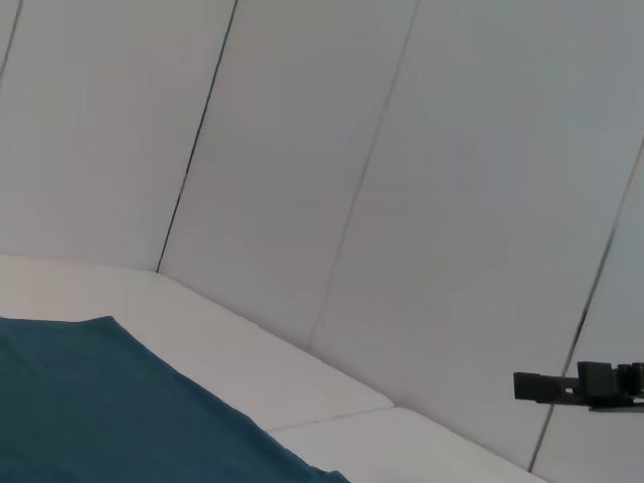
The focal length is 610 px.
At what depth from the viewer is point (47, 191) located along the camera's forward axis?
1.02m

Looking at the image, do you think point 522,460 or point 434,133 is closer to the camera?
point 522,460

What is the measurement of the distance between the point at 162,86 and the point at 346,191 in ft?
1.32

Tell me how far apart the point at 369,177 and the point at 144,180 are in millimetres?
441

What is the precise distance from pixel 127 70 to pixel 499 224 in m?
0.67

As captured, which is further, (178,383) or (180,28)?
(180,28)

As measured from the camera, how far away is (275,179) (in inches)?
43.93

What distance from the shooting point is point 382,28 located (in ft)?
3.37

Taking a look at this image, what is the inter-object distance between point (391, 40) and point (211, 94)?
393mm

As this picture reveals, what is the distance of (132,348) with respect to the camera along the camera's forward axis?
2.434 feet

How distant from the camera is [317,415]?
29.41 inches

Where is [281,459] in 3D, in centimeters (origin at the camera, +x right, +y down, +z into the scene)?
(-3.2, 20.1, 57.8)

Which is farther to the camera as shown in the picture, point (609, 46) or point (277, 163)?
point (277, 163)

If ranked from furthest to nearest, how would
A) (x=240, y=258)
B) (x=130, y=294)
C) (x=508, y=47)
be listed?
(x=240, y=258) > (x=130, y=294) > (x=508, y=47)

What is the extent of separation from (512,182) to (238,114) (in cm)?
55.0

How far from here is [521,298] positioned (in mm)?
842

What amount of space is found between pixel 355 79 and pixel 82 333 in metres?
0.60

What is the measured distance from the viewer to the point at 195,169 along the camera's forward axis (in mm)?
1226

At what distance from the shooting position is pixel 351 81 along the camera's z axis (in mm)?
1049

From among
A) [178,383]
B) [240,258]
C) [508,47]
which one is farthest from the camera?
[240,258]

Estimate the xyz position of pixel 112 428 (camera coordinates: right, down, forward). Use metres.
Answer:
(-0.178, 0.160, 0.540)

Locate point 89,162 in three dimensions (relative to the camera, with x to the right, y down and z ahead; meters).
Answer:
(-0.390, -0.143, 1.061)

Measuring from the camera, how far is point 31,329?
699mm
